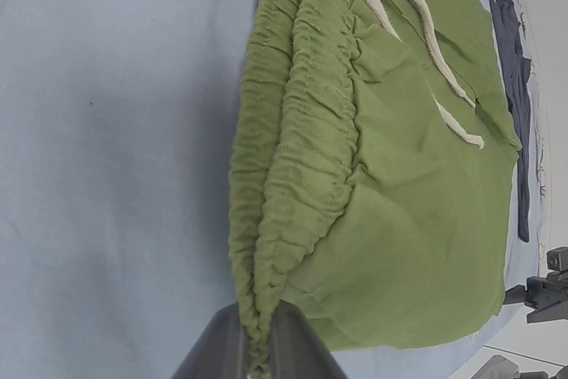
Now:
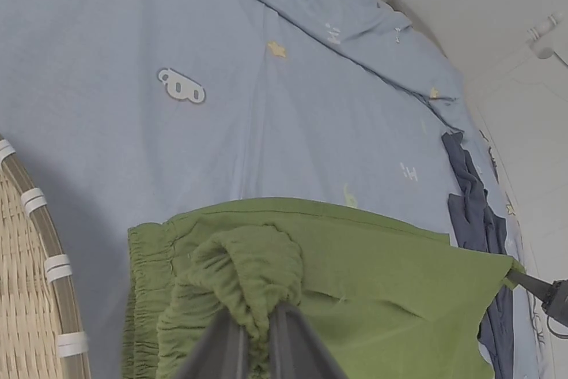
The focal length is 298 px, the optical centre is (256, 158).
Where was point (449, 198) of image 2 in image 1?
[490, 0]
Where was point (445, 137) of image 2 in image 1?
out of view
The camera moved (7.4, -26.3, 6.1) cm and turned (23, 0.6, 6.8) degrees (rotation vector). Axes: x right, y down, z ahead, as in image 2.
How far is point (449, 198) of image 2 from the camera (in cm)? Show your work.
Match in image 1: (490, 0)
Lens distortion: too large to triangulate
Estimated depth ≈ 55.1 cm
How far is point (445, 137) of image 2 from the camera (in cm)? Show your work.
Match in image 1: out of view, so can't triangulate
Estimated depth ≈ 69.9 cm
